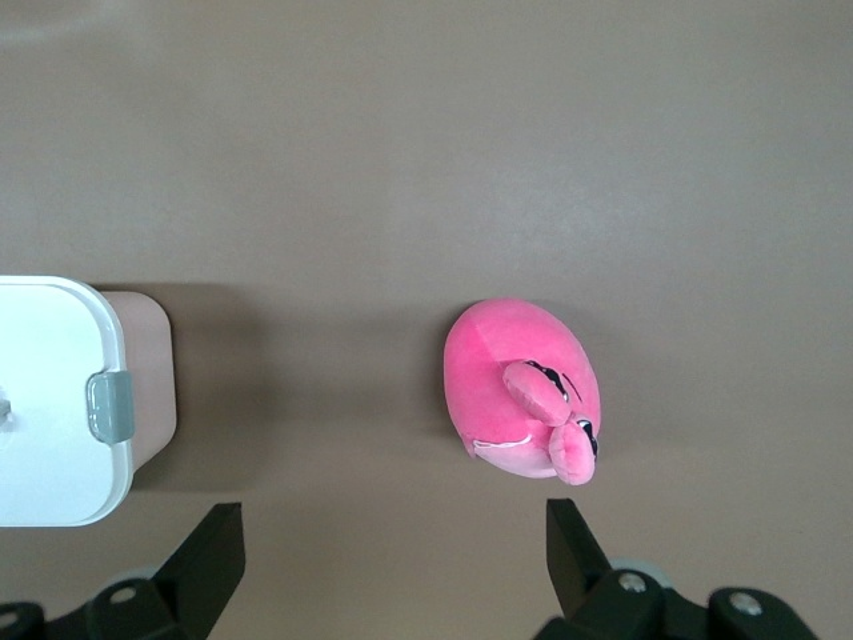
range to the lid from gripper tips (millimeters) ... 435
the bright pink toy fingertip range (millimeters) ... 258
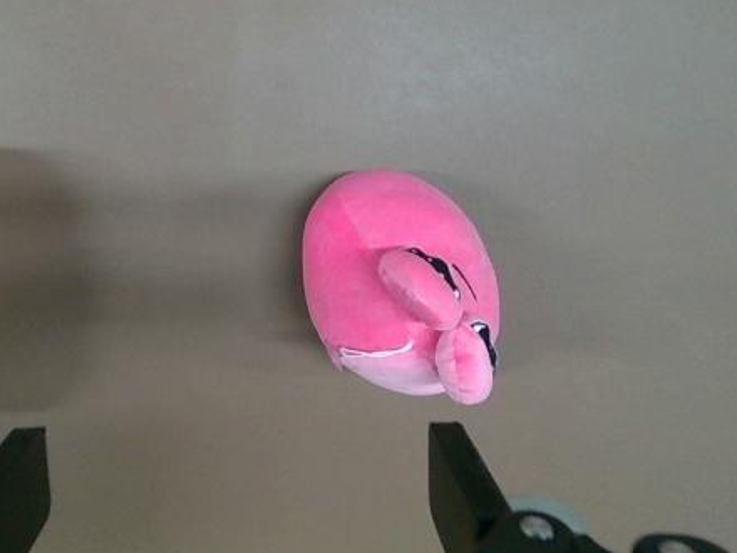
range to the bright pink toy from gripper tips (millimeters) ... 257
